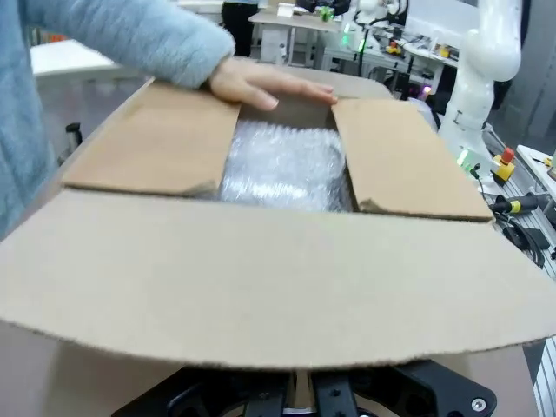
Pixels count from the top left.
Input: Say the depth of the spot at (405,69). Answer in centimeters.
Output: 196.4 centimeters or so.
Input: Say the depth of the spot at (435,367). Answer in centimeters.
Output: 8.0 centimeters or so.
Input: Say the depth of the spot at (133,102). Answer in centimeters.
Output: 30.9 centimeters or so.
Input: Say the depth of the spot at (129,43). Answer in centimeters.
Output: 32.4 centimeters or so.
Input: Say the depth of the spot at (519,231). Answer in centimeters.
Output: 59.1 centimeters or so.
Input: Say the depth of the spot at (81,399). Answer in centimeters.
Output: 17.8 centimeters or so.
